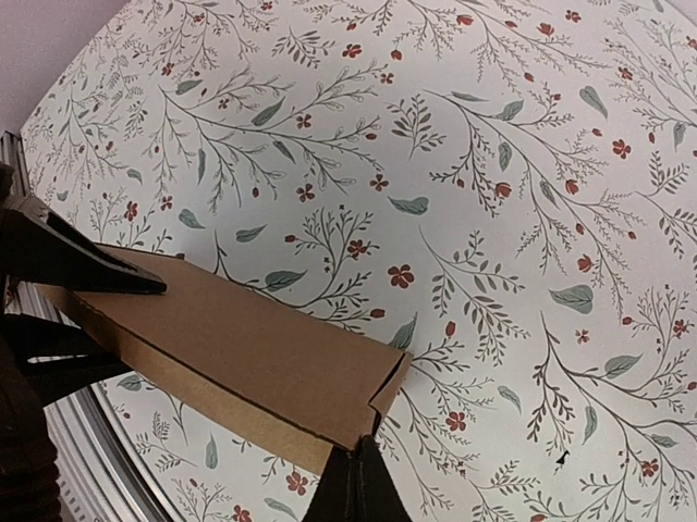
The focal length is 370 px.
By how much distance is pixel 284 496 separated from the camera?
0.235m

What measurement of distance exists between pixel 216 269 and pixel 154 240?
0.074 metres

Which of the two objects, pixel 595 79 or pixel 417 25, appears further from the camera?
pixel 417 25

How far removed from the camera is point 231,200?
28.5 cm

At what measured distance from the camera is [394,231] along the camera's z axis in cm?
25.2

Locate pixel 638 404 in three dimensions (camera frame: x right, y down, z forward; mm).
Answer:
(203, 102, 193)

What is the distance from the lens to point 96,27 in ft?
1.331

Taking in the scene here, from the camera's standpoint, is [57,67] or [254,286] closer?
[254,286]

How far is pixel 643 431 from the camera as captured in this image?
0.188 meters

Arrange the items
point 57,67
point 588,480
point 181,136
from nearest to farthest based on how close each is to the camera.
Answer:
point 588,480 < point 181,136 < point 57,67

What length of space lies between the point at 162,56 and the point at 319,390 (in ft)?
1.342

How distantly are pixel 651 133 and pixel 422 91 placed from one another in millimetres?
196

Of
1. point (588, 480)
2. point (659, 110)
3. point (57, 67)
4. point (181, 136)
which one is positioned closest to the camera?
point (588, 480)

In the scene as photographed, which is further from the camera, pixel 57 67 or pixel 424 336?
pixel 57 67

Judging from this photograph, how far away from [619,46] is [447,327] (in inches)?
11.73

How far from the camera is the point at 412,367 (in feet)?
0.768

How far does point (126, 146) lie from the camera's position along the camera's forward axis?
32.7 centimetres

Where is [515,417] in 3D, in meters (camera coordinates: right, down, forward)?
(0.109, 0.104, 0.213)

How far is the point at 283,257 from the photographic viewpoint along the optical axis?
266mm

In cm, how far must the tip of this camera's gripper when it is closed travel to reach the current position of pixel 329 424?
1.1

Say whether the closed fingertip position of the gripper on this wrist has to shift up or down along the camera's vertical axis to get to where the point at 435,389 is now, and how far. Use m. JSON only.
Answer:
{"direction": "down", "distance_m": 0.033}

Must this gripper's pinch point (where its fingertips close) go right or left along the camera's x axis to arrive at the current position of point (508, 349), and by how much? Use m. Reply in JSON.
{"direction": "right", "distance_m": 0.102}

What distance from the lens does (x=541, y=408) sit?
0.210 meters

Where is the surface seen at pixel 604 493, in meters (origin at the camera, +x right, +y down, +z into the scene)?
(0.183, 0.169, 0.186)

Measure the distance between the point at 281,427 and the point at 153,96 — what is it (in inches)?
14.64

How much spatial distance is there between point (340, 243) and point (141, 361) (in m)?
0.162

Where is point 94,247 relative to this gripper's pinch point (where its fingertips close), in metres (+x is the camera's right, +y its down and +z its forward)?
(-0.112, -0.058, 0.042)
